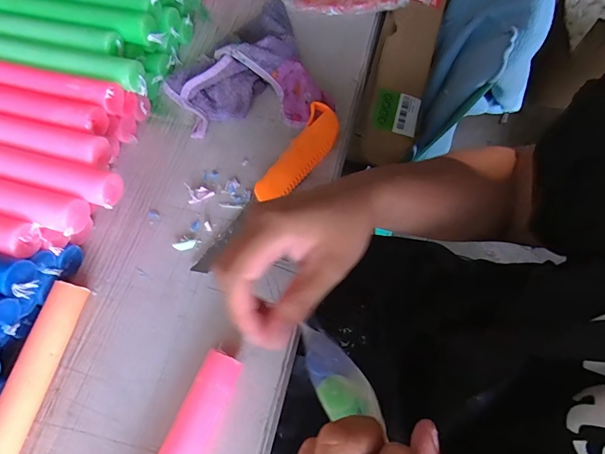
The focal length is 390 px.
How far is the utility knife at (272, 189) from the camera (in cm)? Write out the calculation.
Edges: (329, 105), (206, 273)
Real size across the line of sight: about 19.9 cm
Size in the image = sqrt((329 - 206)^2 + (273 - 105)^2) = 208 px
Depth = focal length * real size / size in the image = 390 * 19.9 / 208 = 37.3 cm
